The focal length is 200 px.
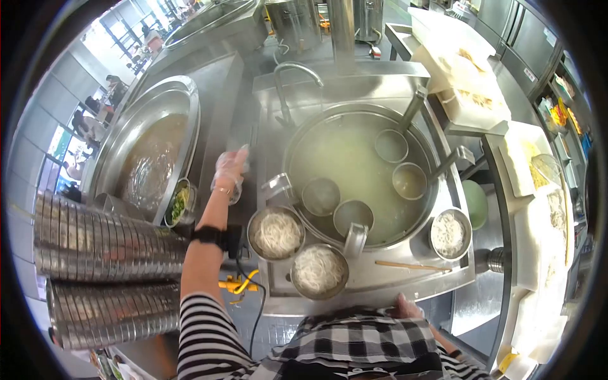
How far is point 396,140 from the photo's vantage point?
0.658 meters

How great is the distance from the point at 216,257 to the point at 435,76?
92.9cm

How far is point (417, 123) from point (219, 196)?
72.3 centimetres

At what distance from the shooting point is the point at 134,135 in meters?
0.961

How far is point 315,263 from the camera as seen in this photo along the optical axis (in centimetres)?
50.4

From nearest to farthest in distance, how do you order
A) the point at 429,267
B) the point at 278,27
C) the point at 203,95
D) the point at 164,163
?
the point at 429,267 < the point at 203,95 < the point at 164,163 < the point at 278,27

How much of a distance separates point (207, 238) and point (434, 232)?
596mm

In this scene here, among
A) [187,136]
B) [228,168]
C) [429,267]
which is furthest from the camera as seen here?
[187,136]

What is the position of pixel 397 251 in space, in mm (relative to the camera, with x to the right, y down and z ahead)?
(282, 184, 520)

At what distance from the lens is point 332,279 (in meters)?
0.496

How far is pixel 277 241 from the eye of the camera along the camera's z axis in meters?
0.528

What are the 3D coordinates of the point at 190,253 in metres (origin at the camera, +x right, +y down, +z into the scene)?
(-0.197, 0.109, 0.284)

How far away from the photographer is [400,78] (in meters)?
0.622

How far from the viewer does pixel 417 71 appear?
0.532 m

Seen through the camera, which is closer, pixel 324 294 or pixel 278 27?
pixel 324 294

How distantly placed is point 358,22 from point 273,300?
265.3 centimetres

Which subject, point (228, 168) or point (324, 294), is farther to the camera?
point (324, 294)

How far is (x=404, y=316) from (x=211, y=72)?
1319 mm

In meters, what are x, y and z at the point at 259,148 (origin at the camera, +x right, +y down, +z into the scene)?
(-0.166, -0.159, 0.703)

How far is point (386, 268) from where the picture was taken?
0.513 m

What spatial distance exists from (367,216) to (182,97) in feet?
3.958

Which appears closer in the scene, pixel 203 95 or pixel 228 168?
pixel 228 168

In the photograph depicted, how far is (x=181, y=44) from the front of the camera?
1.269 m
